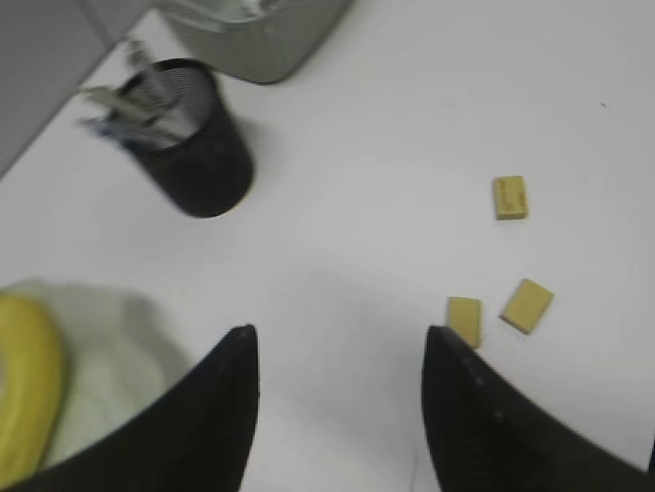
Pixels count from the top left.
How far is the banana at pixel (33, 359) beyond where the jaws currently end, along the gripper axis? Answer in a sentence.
Only counting the approach direction, the banana at pixel (33, 359) is forward of the fingertip plane by 187 mm.
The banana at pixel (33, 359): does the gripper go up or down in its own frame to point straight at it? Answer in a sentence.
In the gripper's own frame, pointing straight at the banana at pixel (33, 359) requires the gripper to move down.
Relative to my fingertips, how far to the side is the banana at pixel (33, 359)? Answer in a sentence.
The left/right displacement of the banana at pixel (33, 359) relative to the tool tip is 203 mm to the left.
